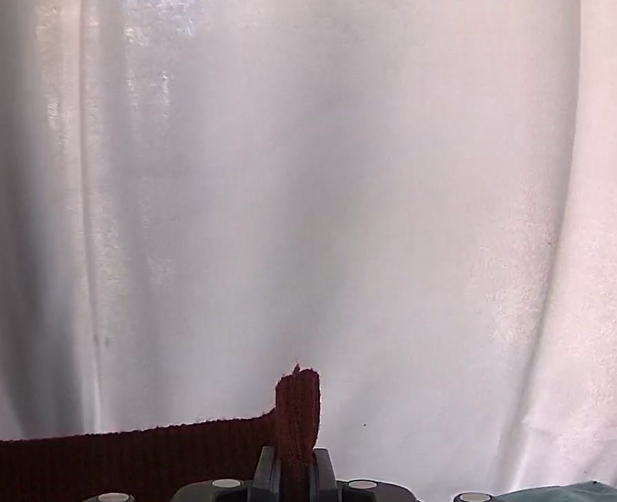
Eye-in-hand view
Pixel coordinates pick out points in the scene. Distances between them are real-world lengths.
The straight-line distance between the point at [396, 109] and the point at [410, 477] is thirty-one centimetres.
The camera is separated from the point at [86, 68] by thirty-two centimetres.
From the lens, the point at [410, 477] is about forty-three centimetres away.
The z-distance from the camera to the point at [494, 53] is thirty-two centimetres.
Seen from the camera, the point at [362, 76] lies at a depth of thirty-three centimetres.
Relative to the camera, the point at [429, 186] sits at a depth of thirty-five centimetres.
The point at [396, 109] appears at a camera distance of thirty-four centimetres.
